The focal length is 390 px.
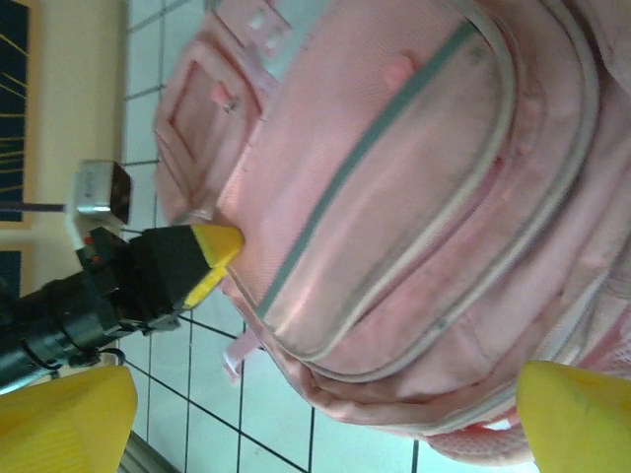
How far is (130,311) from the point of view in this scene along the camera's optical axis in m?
0.253

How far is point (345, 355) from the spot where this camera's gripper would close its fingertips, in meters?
0.170

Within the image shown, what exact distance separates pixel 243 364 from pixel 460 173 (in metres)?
0.322

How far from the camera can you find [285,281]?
248 millimetres

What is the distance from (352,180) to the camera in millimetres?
202

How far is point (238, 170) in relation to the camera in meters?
0.290

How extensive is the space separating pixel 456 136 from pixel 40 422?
17.3 cm

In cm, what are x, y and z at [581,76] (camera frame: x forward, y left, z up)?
(16.0, -11.0, 6.8)

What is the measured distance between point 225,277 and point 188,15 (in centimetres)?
36.4

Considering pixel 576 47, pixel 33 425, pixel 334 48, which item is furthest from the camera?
pixel 334 48

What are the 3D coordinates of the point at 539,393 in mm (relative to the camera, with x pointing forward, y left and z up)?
(84, -49, -33)

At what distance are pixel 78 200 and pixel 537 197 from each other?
28.8cm

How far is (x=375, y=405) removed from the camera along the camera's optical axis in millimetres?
230

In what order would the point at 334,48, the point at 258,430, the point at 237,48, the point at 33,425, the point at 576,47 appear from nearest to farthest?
the point at 33,425 < the point at 576,47 < the point at 334,48 < the point at 237,48 < the point at 258,430

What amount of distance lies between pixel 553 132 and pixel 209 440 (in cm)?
46.3

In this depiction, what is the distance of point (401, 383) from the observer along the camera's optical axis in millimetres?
226

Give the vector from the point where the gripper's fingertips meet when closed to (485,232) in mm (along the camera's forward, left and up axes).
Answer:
(91, -79, 38)

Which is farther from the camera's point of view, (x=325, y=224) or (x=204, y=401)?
(x=204, y=401)

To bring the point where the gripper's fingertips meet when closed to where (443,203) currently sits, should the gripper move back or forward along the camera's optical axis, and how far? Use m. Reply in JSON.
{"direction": "forward", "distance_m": 0.086}

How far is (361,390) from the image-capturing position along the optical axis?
0.247m

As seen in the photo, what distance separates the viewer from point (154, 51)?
1.757ft

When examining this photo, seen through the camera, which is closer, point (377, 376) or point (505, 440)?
point (505, 440)

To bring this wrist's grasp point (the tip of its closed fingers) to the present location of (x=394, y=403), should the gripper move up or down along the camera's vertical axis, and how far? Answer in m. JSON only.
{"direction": "down", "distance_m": 0.059}

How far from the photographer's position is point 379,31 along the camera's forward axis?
198 millimetres

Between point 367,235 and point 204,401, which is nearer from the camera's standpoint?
point 367,235

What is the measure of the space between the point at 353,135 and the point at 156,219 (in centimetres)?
40.4

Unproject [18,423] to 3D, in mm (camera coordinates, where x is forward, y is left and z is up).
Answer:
(68, 52, -32)
